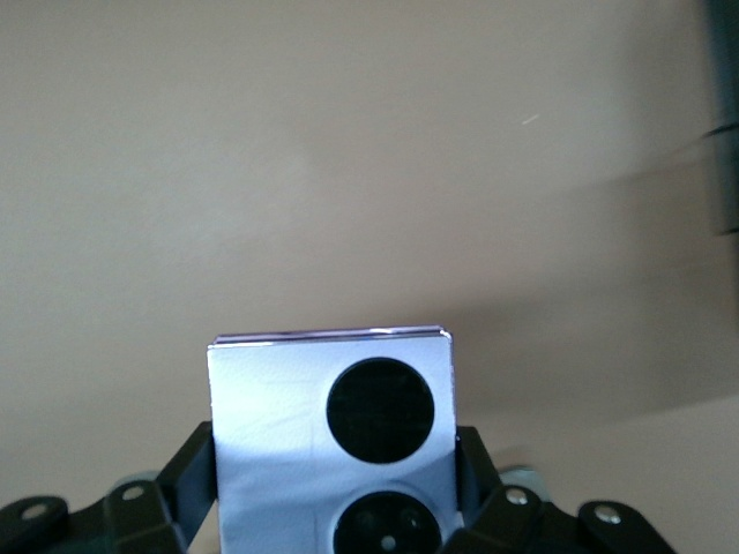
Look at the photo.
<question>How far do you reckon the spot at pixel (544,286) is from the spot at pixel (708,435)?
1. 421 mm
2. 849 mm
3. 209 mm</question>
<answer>3</answer>
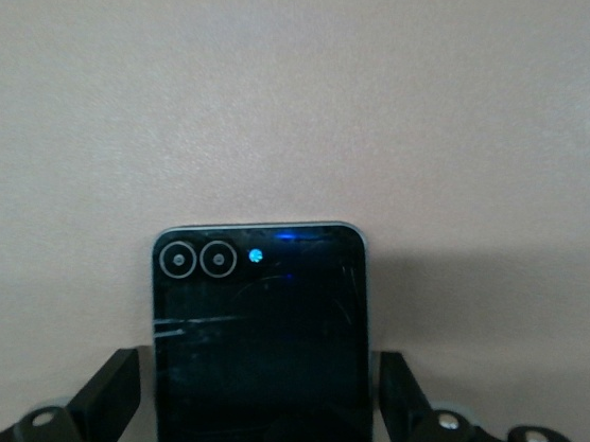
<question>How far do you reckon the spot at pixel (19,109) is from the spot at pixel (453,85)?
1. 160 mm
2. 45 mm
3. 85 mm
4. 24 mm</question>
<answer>1</answer>
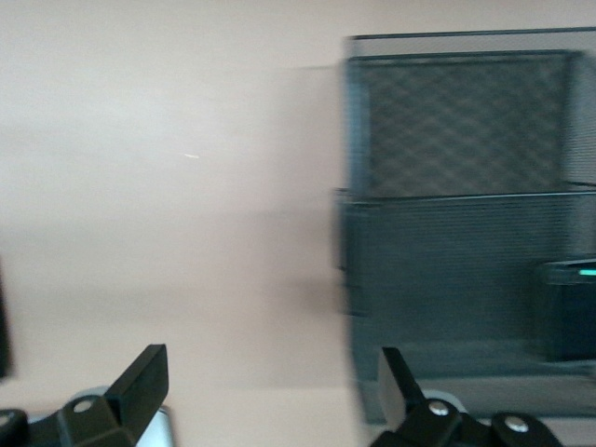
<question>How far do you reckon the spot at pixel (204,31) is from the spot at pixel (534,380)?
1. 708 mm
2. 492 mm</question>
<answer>2</answer>
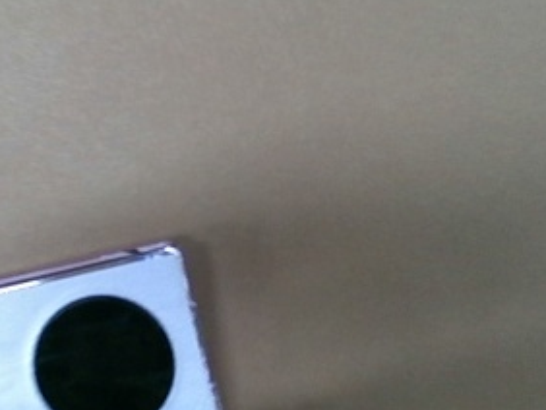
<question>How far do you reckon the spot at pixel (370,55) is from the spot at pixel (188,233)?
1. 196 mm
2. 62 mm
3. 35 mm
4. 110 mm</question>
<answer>2</answer>
